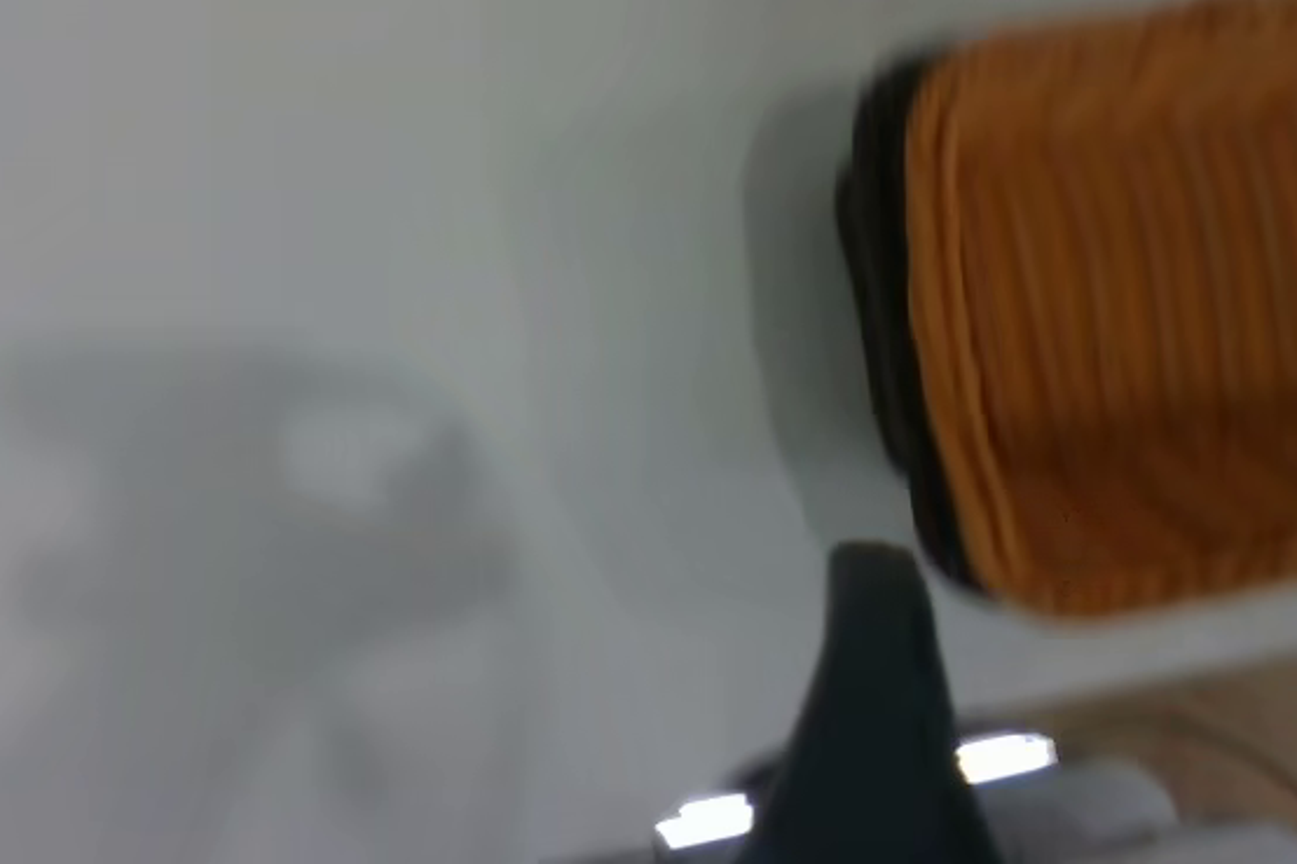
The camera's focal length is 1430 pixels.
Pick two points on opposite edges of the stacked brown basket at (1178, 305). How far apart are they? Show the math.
Physical size ~ 19.3 cm
Edge pixels: (1123, 14), (1224, 591)
Apparent size = sqrt((1224 - 1123)**2 + (591 - 14)**2) = 586 px
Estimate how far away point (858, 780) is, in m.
0.088
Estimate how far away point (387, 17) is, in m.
0.542
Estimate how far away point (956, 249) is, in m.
0.462
